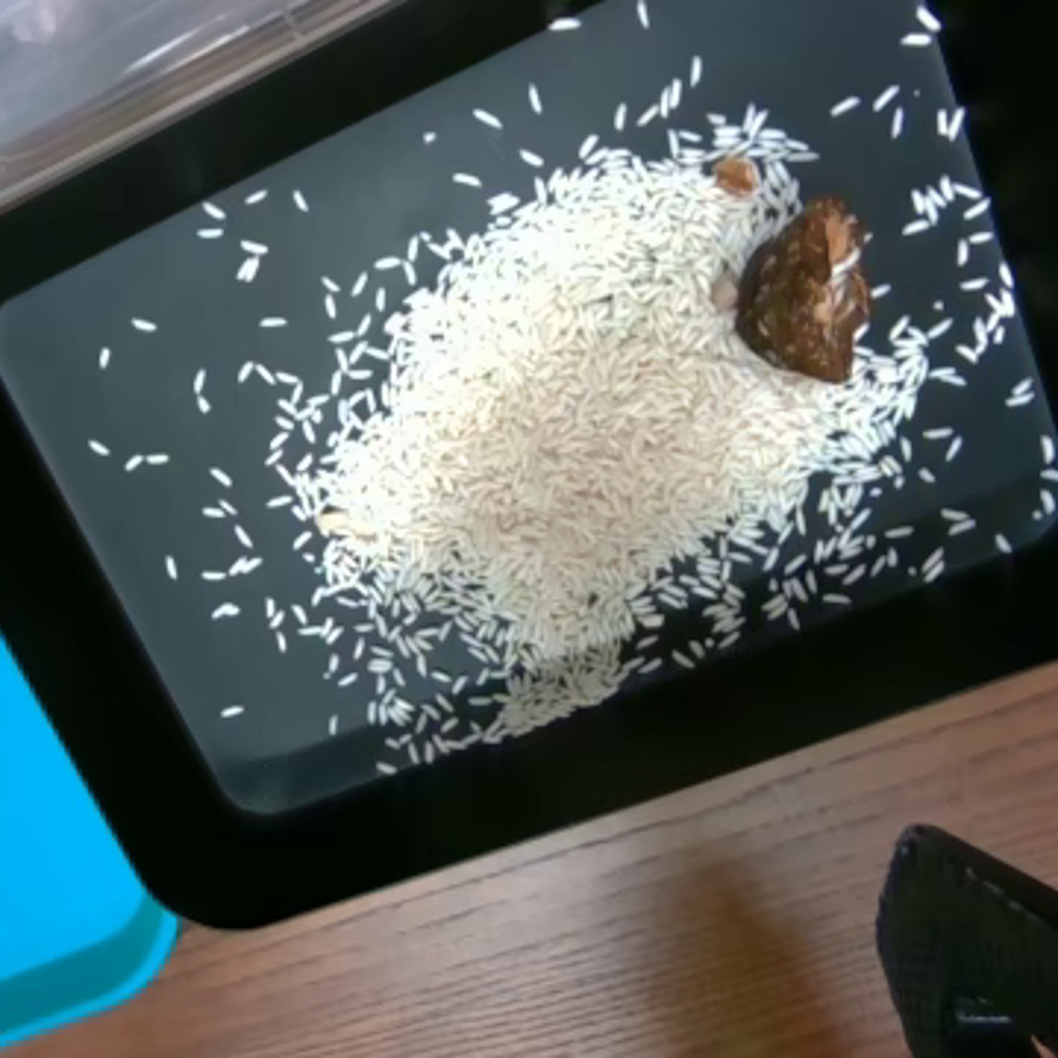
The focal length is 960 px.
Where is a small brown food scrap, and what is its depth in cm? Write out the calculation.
Location: (803, 295)
Edges: (785, 369), (834, 197)
Apparent span = √((834 - 785)² + (369 - 197)²) = 179 px
Physical span ≈ 4.0 cm
Distance = focal length × physical span / apparent span = 960 × 4.0 / 179 = 21.5 cm
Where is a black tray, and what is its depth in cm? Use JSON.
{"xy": [263, 833], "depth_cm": 28.2}
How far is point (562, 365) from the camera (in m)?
0.242
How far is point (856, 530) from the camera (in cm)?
24.7
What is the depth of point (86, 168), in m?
0.202
